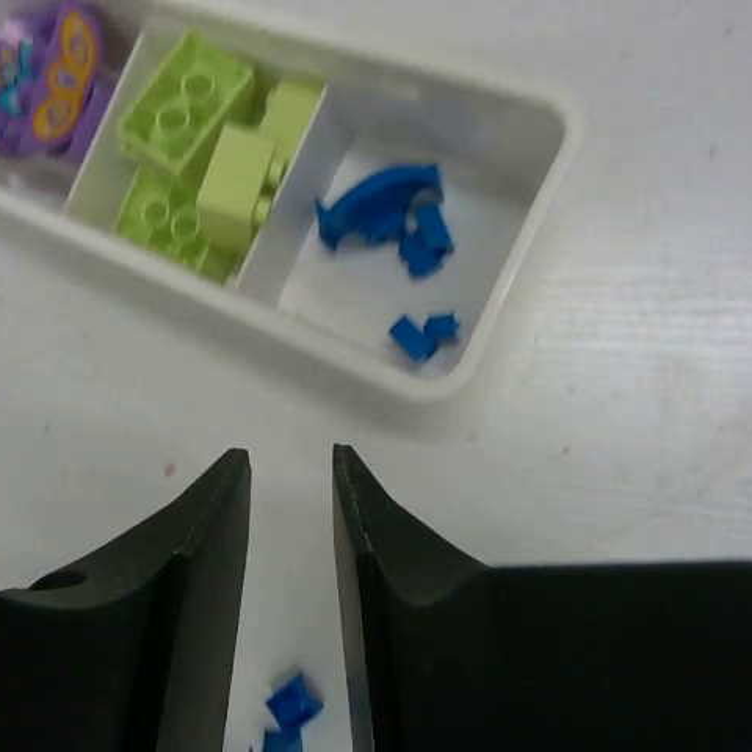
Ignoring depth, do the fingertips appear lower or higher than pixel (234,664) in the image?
higher

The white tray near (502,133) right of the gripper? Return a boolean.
true

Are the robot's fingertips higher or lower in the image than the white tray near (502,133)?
lower

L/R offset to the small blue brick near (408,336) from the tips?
4.0cm right

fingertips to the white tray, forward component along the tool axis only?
10.7cm

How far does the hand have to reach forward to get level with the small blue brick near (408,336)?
7.3cm

